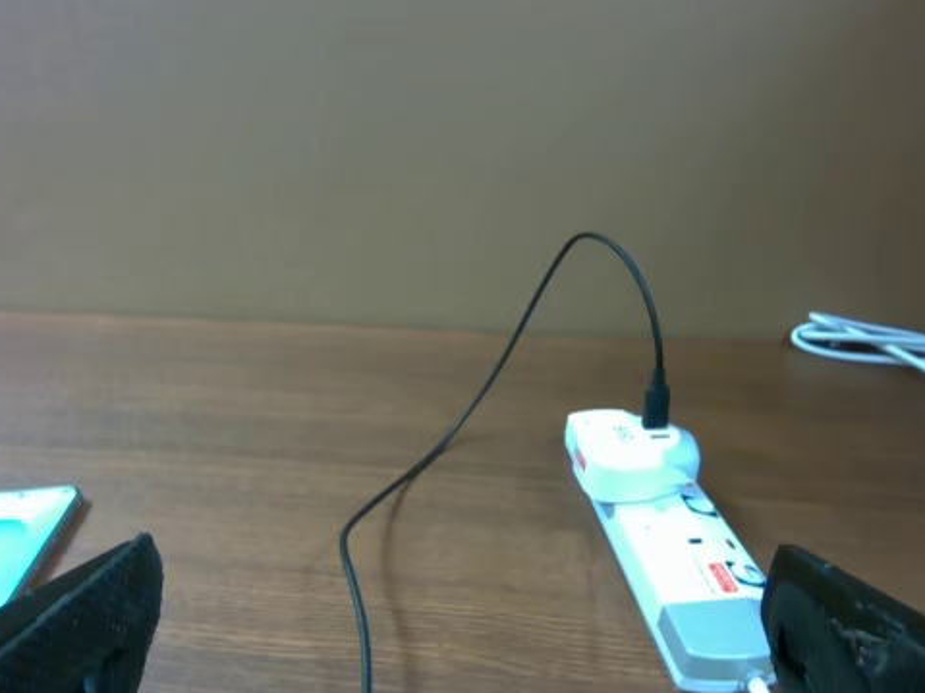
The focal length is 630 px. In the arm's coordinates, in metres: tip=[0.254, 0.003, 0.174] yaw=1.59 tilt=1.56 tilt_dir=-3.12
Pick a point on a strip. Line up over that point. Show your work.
Strip: at (684, 545)
Spot straight below the gripper: below the picture
Gap right in the picture ≈ 0.123 m
Gap up in the picture ≈ 0.188 m
Picture right, in the arm's axes = (cos(yaw), sin(yaw)) = (cos(1.59), sin(1.59)) = (-0.019, 1.000)
Picture up, in the arm's axes = (-sin(yaw), cos(yaw)) = (-1.000, -0.019)
Move = gap right · picture right + gap up · picture up = 0.123 · (-0.019, 1.000) + 0.188 · (-1.000, -0.019) = (-0.190, 0.119) m
Target = tip + move = (0.254, 0.003) + (-0.190, 0.119) = (0.064, 0.122) m
Distance to move = √((-0.190)² + 0.119²) = 0.224 m
Already lined up (within 0.02 m)? 0.224 ≥ 0.02, so no
